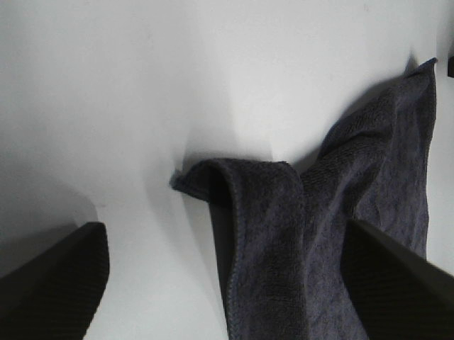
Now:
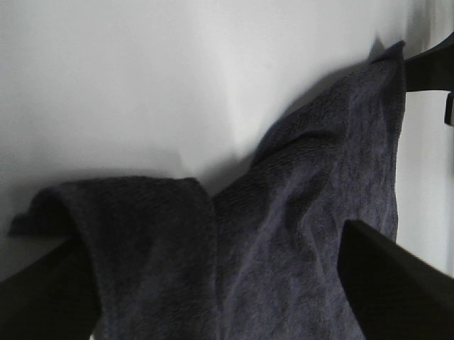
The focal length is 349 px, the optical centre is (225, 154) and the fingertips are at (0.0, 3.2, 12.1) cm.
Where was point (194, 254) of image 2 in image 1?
[289, 218]
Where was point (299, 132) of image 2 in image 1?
[356, 130]
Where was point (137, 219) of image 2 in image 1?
[262, 186]
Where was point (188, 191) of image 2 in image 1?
[286, 169]
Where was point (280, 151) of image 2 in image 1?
[343, 145]
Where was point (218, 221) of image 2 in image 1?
[304, 195]
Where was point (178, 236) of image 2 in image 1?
[282, 202]
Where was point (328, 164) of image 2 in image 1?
[379, 159]
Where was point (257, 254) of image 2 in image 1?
[323, 231]
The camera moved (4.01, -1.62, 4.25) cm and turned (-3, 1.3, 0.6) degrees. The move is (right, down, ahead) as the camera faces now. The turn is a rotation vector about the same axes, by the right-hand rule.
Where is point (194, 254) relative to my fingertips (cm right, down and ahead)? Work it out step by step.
Same point in image 1: (289, 218)
Lens distortion: small
Without the rotation = (289, 218) rotated by (3, -1.3, -0.6) degrees = (281, 198)
Shift in x = 281 - 194 = 87 px
Pixels from centre = 281 - 225 = 56 px
Depth = (focal length × move right - pixels from centre × move ahead) / shift = (349 × 4.01 - 56 × 4.25) / 87 = (1399.49 - 238) / 87 = 1161.49 / 87 = 13.4 cm
Right of the camera = (x - centre x) × depth / focal length = (194 - 225) × 13.4 / 349 = -1.2 cm
Down from the camera = (y - centre y) × depth / focal length = (254 - 154) × 13.4 / 349 = 3.8 cm
Offset = (right, down, depth) - fingertips = (-1.2, 3.8, 13.4) - (0.0, 3.2, 12.1) = (-1.2, 0.6, 1.3) cm
Is that point where the fingertips would close? maybe
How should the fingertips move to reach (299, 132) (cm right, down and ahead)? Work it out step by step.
Same point in image 1: (356, 130)
Lens distortion: small
Without the rotation = (356, 130) rotated by (3, -1.3, -0.6) degrees = (347, 111)
Shift in x = 347 - 299 = 48 px
Pixels from centre = 347 - 225 = 122 px
Depth = (focal length × move right - pixels from centre × move ahead) / shift = (349 × 4.01 - 122 × 4.25) / 48 = (1399.49 - 518.5) / 48 = 880.99 / 48 = 18.4 cm
Right of the camera = (x - centre x) × depth / focal length = (299 - 225) × 18.4 / 349 = 3.9 cm
Down from the camera = (y - centre y) × depth / focal length = (132 - 154) × 18.4 / 349 = -1.2 cm
Offset = (right, down, depth) - fingertips = (3.9, -1.2, 18.4) - (0.0, 3.2, 12.1) = (3.9, -4.4, 6.3) cm
Is that point where the fingertips would close? no
